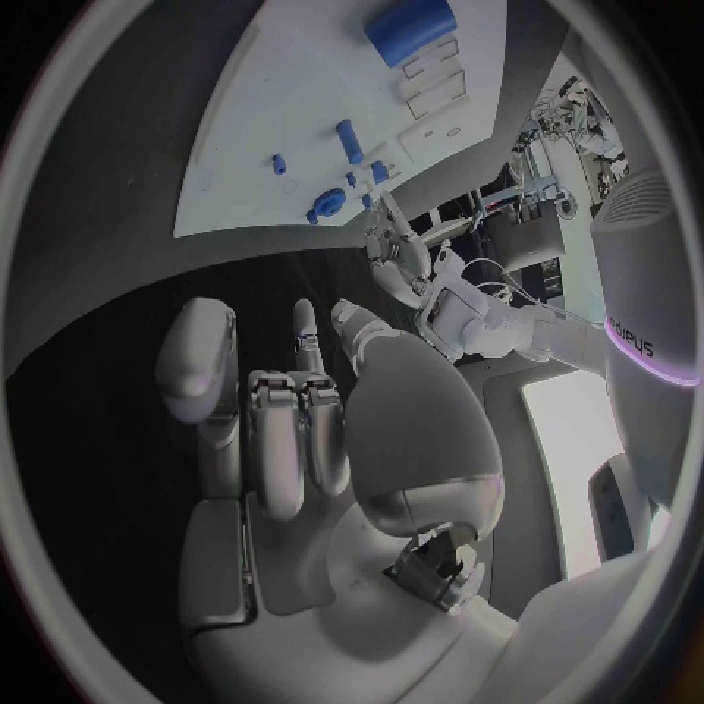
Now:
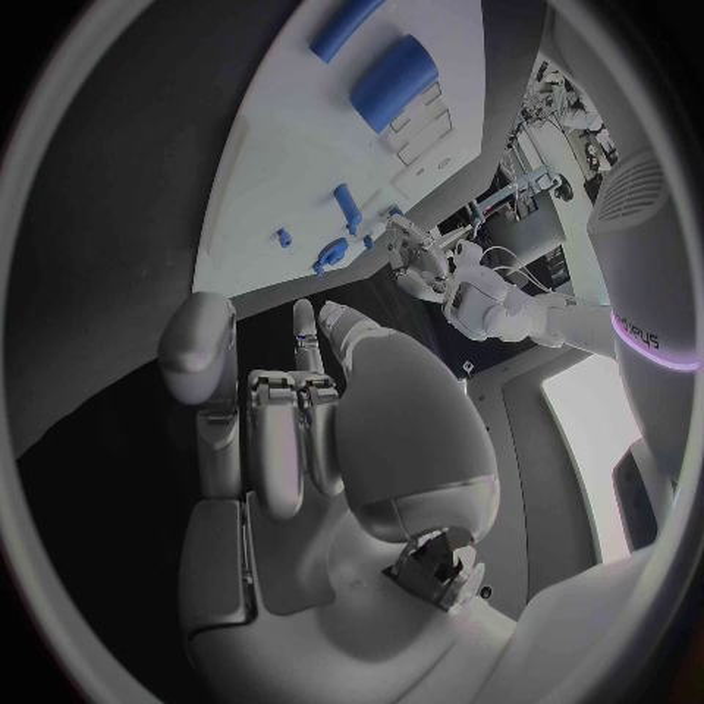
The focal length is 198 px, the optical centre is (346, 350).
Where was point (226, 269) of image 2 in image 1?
[215, 192]
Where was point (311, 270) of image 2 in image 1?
[305, 219]
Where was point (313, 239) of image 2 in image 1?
[309, 180]
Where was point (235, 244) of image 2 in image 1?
[227, 161]
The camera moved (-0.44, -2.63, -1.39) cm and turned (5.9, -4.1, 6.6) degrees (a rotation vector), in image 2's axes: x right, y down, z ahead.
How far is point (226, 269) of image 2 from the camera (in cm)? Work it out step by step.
Same point in image 1: (215, 192)
Lens distortion: too large to triangulate
Depth ≈ 18.8 cm
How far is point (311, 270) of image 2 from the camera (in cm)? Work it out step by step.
Same point in image 1: (305, 219)
Lens distortion: too large to triangulate
Depth ≈ 37.0 cm
